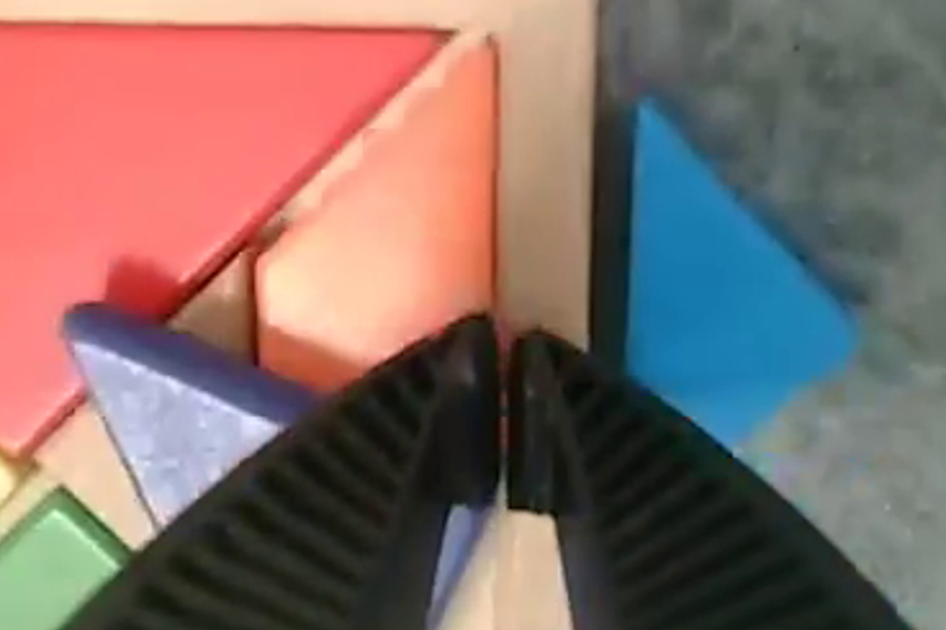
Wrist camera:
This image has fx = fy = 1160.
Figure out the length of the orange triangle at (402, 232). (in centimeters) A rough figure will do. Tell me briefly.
That's around 3 cm.
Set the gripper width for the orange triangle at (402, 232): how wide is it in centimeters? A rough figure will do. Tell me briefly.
Best guess: 2 cm.
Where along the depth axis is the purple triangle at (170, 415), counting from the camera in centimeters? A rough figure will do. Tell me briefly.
About 12 cm from the camera.
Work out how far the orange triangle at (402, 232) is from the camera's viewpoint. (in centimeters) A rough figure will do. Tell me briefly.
12 cm.
